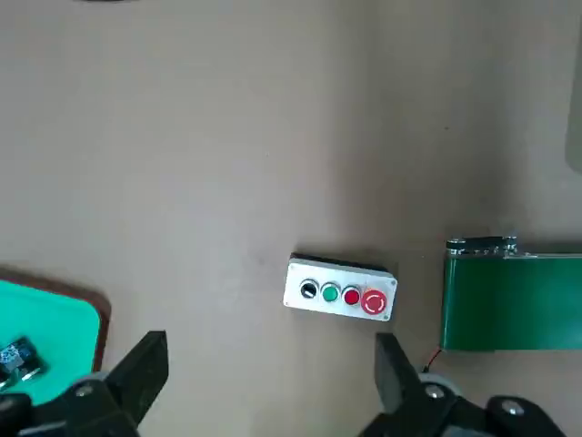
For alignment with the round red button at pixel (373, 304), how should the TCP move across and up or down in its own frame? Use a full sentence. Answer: To center the round red button at pixel (373, 304) on the tool axis, the gripper moves 0.123 m right and 0.117 m down.
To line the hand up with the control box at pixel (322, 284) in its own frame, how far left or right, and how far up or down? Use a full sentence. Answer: To center the control box at pixel (322, 284) on the tool axis, the gripper moves 0.048 m right and 0.092 m down.
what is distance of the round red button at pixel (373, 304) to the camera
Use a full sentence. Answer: The camera depth at the round red button at pixel (373, 304) is 0.528 m.
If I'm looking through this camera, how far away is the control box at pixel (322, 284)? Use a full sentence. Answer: In camera coordinates, the control box at pixel (322, 284) has a depth of 0.545 m.
